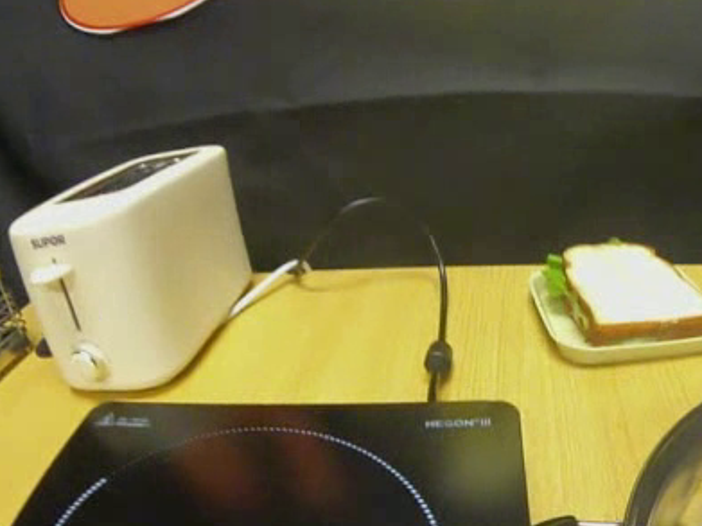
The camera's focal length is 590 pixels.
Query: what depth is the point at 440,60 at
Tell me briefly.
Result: Depth: 59.4cm.
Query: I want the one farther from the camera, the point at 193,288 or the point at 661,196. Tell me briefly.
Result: the point at 661,196
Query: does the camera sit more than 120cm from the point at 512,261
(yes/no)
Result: No
